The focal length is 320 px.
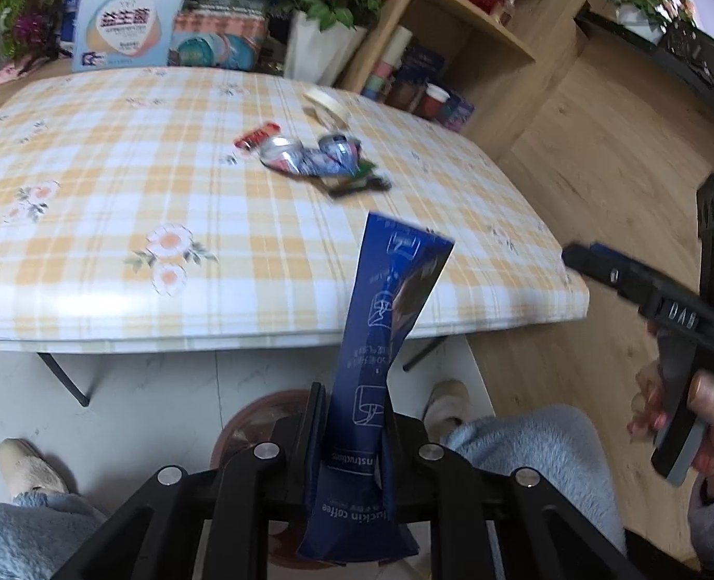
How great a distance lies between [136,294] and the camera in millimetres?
191

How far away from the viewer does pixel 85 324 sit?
0.168 metres

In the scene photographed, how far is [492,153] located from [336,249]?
0.837 meters

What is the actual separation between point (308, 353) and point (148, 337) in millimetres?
602

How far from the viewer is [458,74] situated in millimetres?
881

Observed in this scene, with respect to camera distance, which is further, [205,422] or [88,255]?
[205,422]

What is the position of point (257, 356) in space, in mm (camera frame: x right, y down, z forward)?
(-235, 156, 718)

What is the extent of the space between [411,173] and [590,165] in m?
0.581

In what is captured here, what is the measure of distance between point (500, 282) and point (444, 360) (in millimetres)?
598

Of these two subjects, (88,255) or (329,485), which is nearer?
(329,485)

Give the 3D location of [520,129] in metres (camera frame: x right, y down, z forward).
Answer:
(0.510, -0.506, 0.813)

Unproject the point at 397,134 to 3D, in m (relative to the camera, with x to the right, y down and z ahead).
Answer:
(0.081, -0.305, 0.574)

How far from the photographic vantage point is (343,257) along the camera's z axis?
295mm

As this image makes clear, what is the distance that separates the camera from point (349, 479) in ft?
0.291

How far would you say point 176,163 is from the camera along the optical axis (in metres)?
0.282

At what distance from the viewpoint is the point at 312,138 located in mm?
423

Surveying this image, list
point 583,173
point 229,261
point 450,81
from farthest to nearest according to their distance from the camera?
point 450,81, point 583,173, point 229,261

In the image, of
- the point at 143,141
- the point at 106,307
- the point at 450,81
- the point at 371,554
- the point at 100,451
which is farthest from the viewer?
the point at 450,81

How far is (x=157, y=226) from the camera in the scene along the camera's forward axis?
22.9cm

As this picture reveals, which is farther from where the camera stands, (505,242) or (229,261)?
(505,242)

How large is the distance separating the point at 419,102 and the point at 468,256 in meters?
0.609

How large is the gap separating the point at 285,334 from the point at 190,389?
497mm

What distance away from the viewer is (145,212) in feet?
0.759
